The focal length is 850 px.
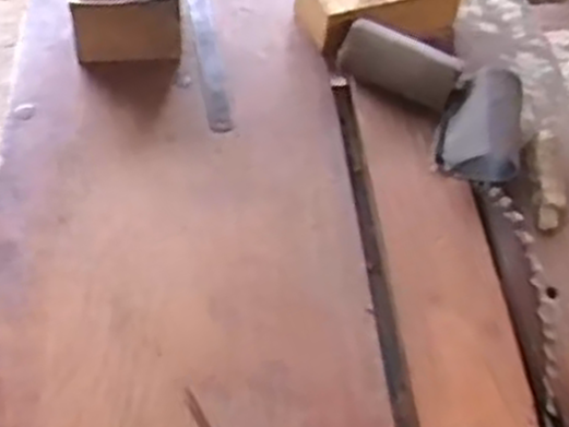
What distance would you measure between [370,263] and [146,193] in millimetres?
179

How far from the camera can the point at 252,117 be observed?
73.7 cm

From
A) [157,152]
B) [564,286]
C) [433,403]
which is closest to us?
[433,403]

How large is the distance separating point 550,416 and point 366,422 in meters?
0.114

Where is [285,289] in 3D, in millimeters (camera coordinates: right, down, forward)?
(-1, 55, 610)

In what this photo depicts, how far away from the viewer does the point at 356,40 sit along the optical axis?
2.506 feet

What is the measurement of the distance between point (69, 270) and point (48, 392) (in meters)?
0.102

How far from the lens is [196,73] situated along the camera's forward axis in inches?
30.39

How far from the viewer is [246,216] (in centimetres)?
65.4

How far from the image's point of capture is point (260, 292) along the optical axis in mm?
605

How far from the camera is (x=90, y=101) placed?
0.736m

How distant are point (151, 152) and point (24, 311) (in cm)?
18.8

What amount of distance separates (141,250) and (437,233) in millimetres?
219

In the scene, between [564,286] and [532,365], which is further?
[564,286]

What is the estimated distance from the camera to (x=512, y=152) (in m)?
0.684

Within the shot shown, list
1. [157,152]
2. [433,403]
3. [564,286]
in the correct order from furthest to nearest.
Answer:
[157,152] → [564,286] → [433,403]

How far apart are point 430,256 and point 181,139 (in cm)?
22.3

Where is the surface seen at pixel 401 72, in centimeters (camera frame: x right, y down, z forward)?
(9.1, -11.3, 74.3)

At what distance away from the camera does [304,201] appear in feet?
2.198

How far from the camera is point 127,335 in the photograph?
0.565 m

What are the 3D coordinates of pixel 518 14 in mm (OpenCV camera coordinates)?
(209, -180, 864)

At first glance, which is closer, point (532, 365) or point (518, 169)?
point (532, 365)
